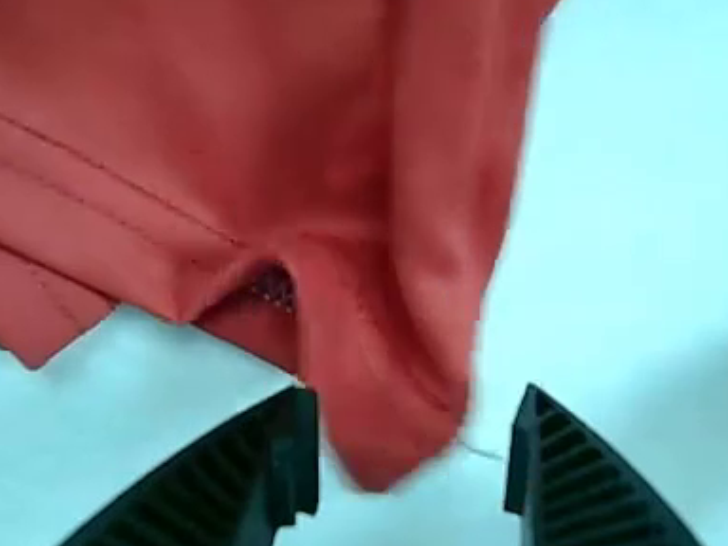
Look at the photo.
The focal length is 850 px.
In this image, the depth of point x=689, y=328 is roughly 0.204 metres.
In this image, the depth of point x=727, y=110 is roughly 0.182 metres.
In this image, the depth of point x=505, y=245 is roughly 0.184 metres.
